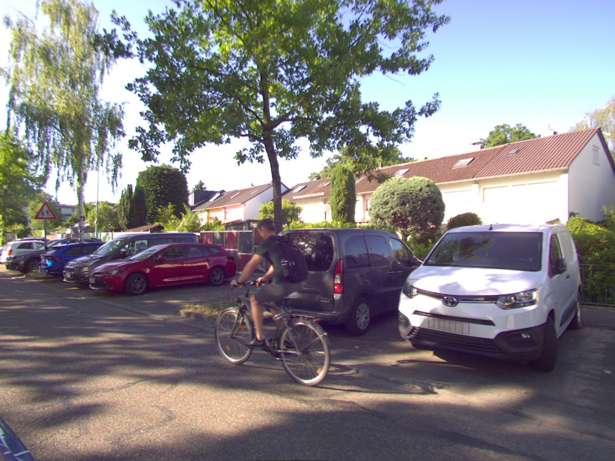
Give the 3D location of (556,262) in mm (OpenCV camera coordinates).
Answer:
(3196, 395, 5038)

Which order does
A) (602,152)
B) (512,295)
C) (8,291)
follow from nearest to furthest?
(512,295) → (8,291) → (602,152)

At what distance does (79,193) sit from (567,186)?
2440 cm

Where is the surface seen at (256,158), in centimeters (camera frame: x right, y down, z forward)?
(-127, -174, 953)

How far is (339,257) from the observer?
395 centimetres

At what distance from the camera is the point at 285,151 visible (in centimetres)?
1053

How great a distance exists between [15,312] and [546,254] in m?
10.1

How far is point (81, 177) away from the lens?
16.4 metres

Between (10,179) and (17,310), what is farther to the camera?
(10,179)

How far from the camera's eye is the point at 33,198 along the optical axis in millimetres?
28318

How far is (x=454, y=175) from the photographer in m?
27.0

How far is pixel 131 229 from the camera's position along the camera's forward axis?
25707 millimetres

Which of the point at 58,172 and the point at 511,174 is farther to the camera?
the point at 511,174

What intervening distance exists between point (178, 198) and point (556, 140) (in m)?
29.8

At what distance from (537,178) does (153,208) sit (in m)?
29.6

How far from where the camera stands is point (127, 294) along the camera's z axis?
10.5 meters

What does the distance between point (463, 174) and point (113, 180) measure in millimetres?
21670

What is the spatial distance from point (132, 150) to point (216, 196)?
5033cm

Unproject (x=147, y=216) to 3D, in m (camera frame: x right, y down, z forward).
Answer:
(-13.18, -1.13, 30.98)

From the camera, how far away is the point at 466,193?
2596 centimetres

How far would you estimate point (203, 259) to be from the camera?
40.6 feet

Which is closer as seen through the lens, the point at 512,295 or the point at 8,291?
the point at 512,295

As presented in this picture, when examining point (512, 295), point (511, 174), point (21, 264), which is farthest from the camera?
point (511, 174)
